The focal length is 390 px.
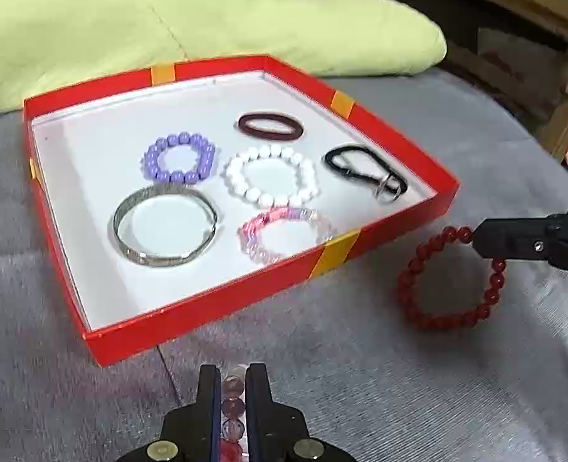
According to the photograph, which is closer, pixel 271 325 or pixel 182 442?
pixel 182 442

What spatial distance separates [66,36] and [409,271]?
0.370m

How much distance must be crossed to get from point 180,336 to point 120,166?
14.7 cm

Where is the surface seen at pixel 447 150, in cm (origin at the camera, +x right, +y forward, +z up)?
(17.7, 38.2, 8.9)

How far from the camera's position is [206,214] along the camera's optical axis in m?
0.234

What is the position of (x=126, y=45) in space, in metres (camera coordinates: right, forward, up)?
(-0.154, 0.342, 0.198)

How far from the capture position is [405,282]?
0.727 ft

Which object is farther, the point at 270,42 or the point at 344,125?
the point at 270,42

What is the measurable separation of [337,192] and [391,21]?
14.26 inches

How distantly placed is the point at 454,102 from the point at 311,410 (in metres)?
0.501

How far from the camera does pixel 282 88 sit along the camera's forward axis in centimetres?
39.8

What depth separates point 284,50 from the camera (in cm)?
41.5

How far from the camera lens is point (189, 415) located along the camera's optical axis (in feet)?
0.289

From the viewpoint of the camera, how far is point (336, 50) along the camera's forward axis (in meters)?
0.441

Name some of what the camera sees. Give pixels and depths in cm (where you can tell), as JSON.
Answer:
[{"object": "red tray", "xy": [227, 304], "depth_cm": 18.1}, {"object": "red bead bracelet", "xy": [450, 279]}]

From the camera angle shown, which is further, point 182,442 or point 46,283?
point 46,283

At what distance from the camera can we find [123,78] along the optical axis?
1.071 ft

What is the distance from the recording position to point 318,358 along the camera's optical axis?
0.590 ft
